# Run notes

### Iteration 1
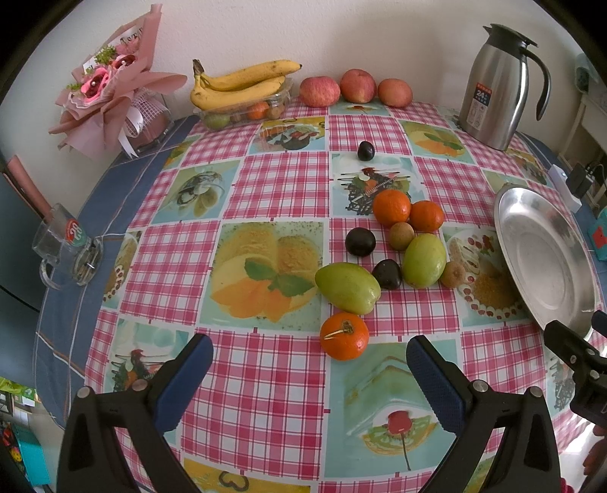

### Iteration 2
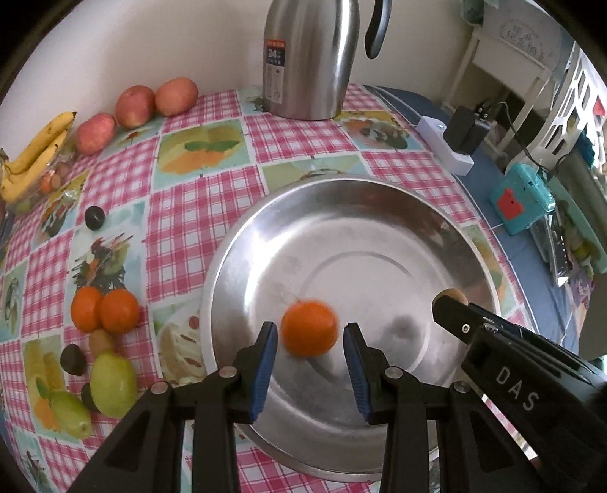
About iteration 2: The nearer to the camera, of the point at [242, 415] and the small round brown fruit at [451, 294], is the point at [242, 415].

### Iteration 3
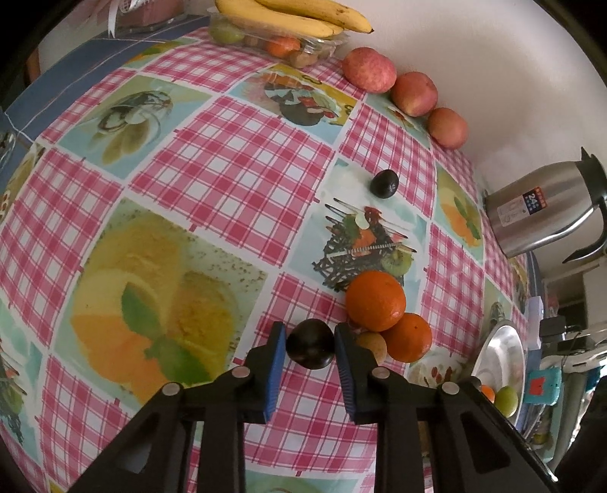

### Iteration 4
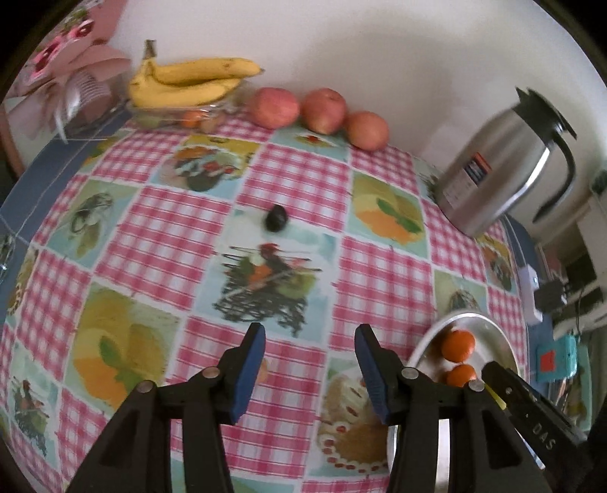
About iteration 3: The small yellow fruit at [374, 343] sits 0.134 m from the camera.
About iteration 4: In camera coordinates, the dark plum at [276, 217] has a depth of 0.219 m.
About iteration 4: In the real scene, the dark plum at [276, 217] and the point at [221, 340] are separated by 0.124 m, point to point.
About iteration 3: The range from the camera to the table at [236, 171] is 0.151 m.
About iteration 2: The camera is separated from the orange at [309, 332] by 0.134 m.
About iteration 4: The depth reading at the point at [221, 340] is 0.177 m.
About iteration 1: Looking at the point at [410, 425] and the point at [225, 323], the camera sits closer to the point at [410, 425].
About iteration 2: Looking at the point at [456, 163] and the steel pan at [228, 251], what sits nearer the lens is the steel pan at [228, 251].
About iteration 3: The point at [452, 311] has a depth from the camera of 0.202 m.
